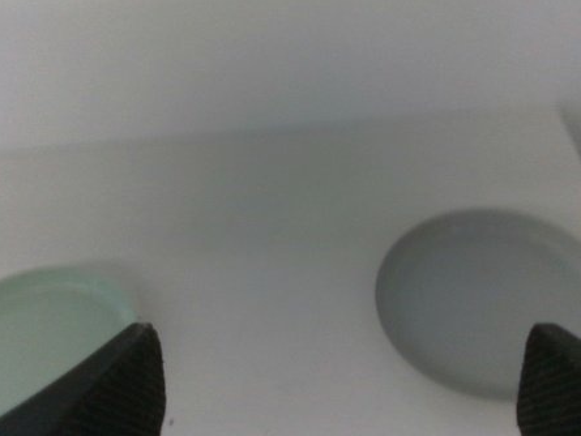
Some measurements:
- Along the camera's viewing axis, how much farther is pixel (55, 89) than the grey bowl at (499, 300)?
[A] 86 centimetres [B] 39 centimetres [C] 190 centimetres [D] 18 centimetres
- [D]
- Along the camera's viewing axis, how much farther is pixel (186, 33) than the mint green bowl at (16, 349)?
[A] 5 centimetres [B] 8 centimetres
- [B]
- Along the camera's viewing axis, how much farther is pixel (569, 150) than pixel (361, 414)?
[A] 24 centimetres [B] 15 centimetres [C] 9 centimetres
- [B]
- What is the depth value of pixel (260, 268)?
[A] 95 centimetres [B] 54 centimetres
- [B]
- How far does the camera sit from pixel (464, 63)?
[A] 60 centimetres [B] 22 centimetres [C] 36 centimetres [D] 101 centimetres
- [A]
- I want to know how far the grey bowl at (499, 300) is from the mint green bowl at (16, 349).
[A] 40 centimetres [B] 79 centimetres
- [A]
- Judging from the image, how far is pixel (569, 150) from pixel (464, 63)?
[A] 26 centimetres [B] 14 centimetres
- [B]
